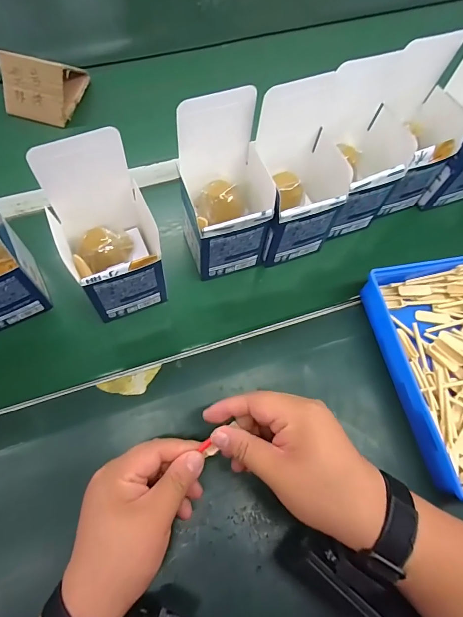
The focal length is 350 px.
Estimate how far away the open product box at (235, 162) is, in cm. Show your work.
Opposite edges: (207, 94), (240, 271)
True size ≈ 19.6 cm
Size in the image = √((240 - 207)² + (271 - 94)²) = 180 px
Depth = focal length · true size / size in the image = 350 · 19.6 / 180 = 38.1 cm
